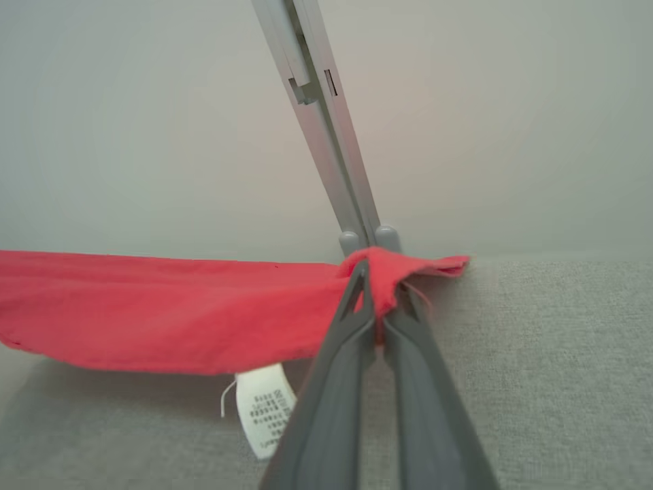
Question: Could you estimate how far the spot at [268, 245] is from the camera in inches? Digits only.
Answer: 27.1

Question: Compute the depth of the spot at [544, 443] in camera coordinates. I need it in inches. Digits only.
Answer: 5.5

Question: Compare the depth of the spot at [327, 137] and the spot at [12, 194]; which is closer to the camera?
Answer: spot at [327, 137]

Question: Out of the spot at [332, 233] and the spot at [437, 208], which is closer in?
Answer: spot at [437, 208]

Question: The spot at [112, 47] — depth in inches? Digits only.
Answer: 20.7

